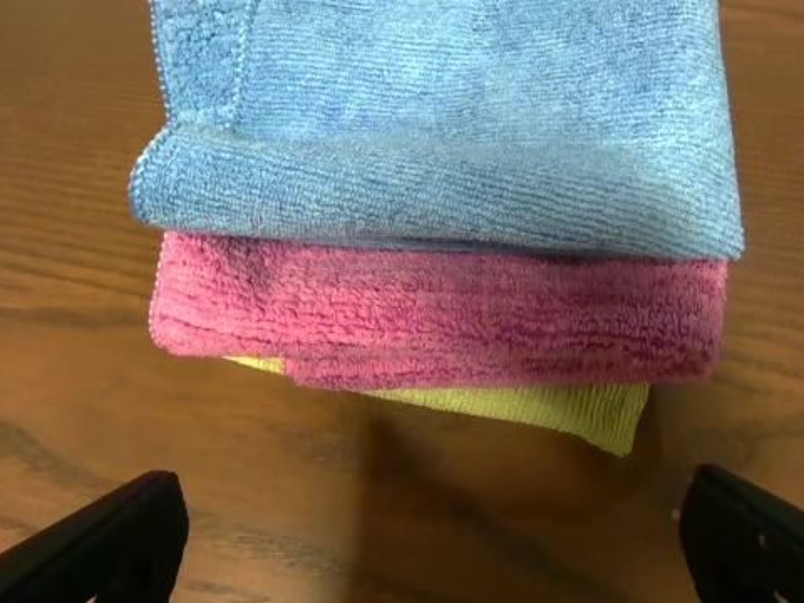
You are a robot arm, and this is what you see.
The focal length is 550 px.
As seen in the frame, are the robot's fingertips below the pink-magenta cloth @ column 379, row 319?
yes
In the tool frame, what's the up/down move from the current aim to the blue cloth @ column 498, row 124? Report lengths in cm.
5.2 up
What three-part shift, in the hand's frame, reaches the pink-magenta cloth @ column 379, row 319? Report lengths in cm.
1.1 left, 0.5 up, 5.6 forward
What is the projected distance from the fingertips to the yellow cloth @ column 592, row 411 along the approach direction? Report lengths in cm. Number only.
6.1
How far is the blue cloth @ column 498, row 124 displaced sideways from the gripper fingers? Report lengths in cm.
2.0 right
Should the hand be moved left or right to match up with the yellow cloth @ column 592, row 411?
right
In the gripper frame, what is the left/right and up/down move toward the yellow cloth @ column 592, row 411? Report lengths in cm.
5.1 right, 2.9 down
